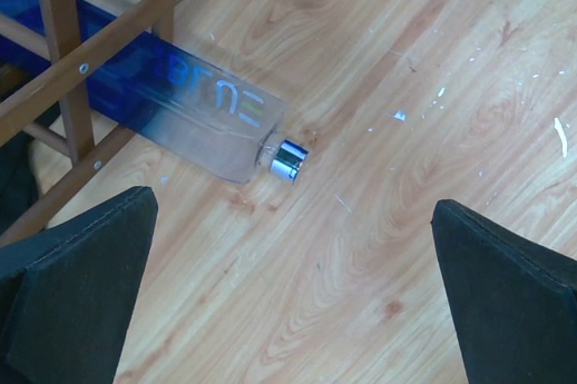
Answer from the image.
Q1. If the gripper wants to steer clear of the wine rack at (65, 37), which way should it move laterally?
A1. right

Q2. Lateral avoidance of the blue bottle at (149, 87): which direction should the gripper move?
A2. right

